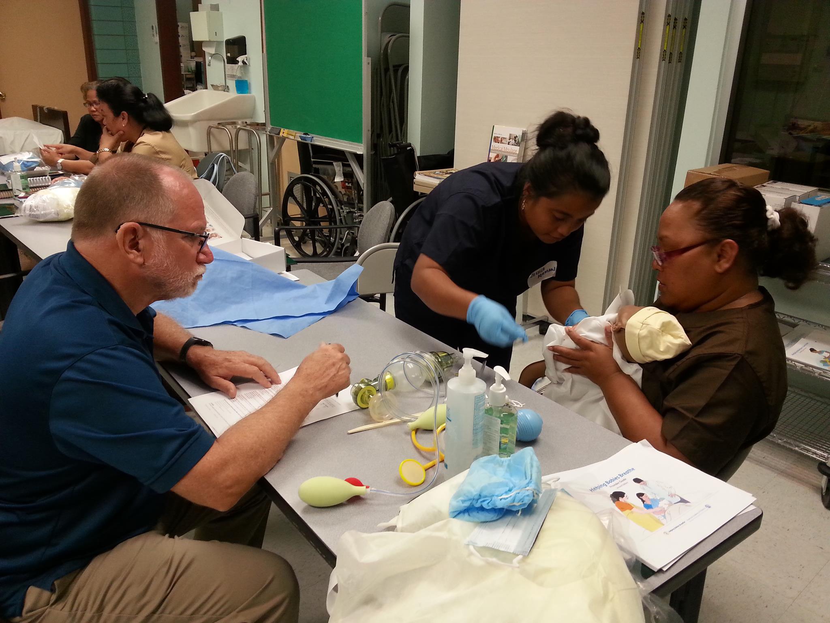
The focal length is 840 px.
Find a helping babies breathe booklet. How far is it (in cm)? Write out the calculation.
Position in the image: (653, 501)
Edge pixels: (544, 477), (739, 512)
Apparent span = √((739 - 544)² + (512 - 477)²) = 198 px
True span ≈ 28.3 cm
Depth = focal length · true span / apparent span = 840 · 28.3 / 198 = 120.1 cm
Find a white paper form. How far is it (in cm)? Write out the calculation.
Position in the image: (256, 400)
Edge pixels: (193, 408), (351, 400)
Apparent span = √((351 - 193)² + (408 - 400)²) = 158 px
True span ≈ 26.9 cm
Depth = focal length · true span / apparent span = 840 · 26.9 / 158 = 143.0 cm
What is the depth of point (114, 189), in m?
1.250
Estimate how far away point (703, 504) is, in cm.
119.4
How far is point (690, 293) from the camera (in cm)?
143.8
